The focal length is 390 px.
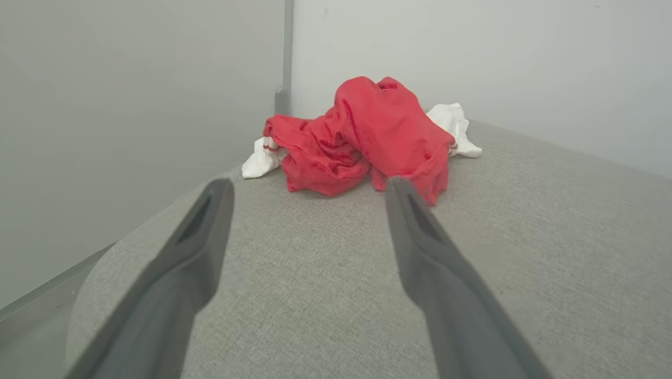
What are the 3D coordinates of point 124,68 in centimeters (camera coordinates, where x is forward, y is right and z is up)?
(60.2, -35.0, 19.9)

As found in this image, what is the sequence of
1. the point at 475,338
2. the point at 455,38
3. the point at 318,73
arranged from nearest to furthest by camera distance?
the point at 475,338 → the point at 455,38 → the point at 318,73

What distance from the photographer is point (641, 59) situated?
0.564 m

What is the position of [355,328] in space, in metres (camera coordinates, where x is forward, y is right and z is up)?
(0.252, 0.012, -0.088)

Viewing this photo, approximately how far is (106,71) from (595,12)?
0.770 metres

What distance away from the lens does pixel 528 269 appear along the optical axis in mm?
291

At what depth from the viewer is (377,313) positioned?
0.261m

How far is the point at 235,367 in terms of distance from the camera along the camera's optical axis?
0.236 metres

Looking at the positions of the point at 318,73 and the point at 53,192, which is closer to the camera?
the point at 53,192

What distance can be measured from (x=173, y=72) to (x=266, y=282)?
552mm

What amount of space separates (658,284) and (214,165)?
2.568 ft

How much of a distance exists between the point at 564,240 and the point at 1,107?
0.672 m

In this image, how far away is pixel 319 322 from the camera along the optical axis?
0.255 metres

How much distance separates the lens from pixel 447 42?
71.5cm

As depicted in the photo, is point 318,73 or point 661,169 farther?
point 318,73

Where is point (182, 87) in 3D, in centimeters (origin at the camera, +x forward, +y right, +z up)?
(70.9, -29.4, 19.5)

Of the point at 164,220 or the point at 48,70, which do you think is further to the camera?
the point at 48,70

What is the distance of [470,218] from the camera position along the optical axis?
0.338m

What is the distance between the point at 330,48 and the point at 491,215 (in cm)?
64.7

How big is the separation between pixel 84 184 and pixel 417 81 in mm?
648

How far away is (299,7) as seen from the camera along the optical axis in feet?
2.844

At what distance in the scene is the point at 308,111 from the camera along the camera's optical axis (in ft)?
3.211

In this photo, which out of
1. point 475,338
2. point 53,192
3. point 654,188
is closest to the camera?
point 475,338
